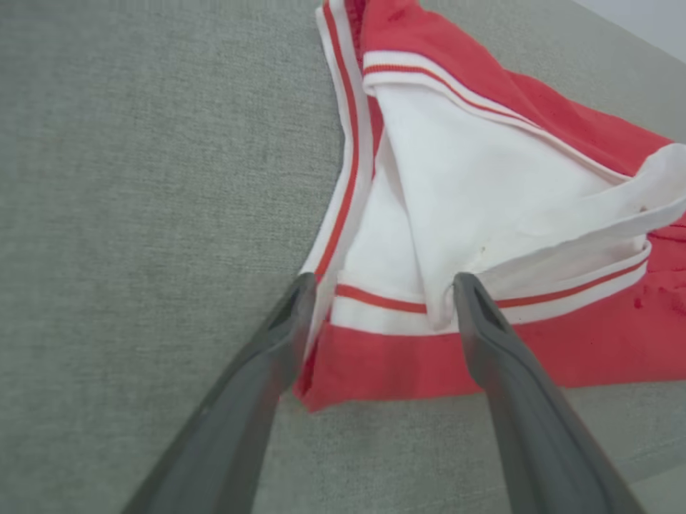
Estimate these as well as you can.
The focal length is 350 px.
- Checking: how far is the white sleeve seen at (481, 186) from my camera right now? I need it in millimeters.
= 127
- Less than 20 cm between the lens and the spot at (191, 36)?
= yes
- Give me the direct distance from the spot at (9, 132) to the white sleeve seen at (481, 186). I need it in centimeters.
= 15.6
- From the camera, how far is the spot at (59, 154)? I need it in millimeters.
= 113
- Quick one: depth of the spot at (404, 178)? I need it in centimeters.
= 11.8
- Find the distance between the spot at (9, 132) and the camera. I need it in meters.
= 0.111
